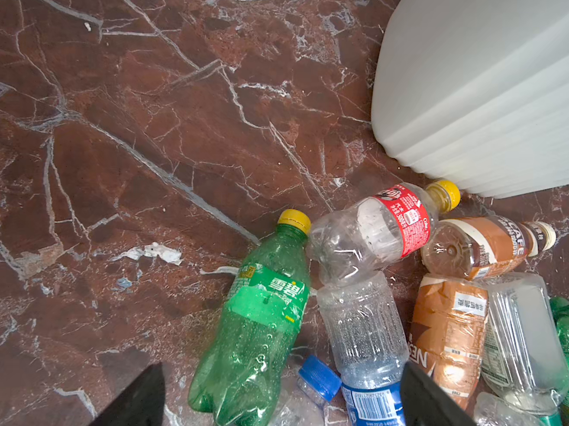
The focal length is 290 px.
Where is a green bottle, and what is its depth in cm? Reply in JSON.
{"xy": [235, 385], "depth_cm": 19.3}
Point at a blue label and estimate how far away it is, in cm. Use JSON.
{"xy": [374, 407], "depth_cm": 21.9}
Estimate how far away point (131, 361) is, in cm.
23.4
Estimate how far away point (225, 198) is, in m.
0.28
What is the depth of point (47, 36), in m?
0.27
